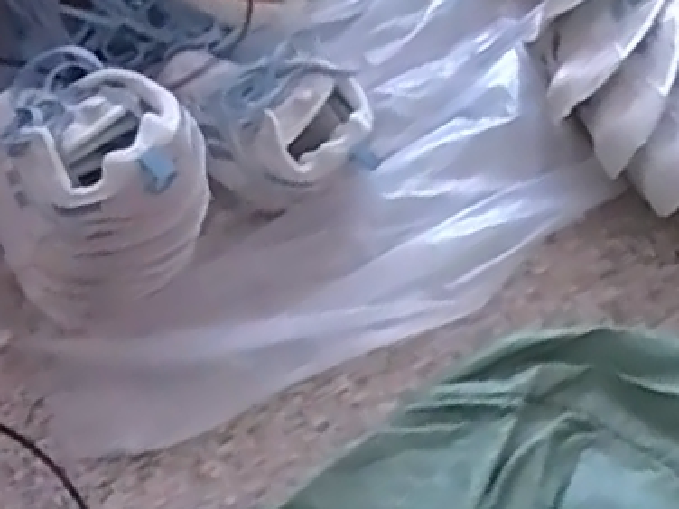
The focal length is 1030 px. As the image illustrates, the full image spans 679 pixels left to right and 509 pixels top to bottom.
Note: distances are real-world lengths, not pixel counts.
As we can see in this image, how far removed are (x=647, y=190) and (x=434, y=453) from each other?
30.1 cm

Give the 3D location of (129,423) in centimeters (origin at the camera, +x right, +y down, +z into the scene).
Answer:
(-17.9, 14.4, 87.4)

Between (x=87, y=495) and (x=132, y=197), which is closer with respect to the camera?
(x=132, y=197)

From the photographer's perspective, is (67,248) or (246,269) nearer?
(67,248)

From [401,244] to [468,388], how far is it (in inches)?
6.07

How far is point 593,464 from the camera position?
2.874 feet

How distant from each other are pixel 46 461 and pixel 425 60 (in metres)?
0.559

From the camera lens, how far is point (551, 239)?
100.9 centimetres

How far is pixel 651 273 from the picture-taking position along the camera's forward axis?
998 mm

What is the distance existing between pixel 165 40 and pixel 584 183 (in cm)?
44.8

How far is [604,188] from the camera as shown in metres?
1.022

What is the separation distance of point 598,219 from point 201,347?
415mm

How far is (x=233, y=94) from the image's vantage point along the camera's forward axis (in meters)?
0.952

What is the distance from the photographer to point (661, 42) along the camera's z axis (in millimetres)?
959

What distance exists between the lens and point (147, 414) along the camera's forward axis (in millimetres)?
880

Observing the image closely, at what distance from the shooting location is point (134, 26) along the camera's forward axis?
1048 mm

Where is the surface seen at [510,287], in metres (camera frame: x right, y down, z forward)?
(0.161, 0.032, 0.984)

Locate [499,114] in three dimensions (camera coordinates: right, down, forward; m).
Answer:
(0.156, -0.136, 1.015)

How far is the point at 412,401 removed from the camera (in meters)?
0.899

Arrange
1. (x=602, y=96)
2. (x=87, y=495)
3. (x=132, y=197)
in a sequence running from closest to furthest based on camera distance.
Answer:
(x=132, y=197) < (x=87, y=495) < (x=602, y=96)

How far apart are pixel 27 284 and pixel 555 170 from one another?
0.516 metres

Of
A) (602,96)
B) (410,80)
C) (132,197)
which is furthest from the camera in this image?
(410,80)

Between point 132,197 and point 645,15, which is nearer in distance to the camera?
point 132,197
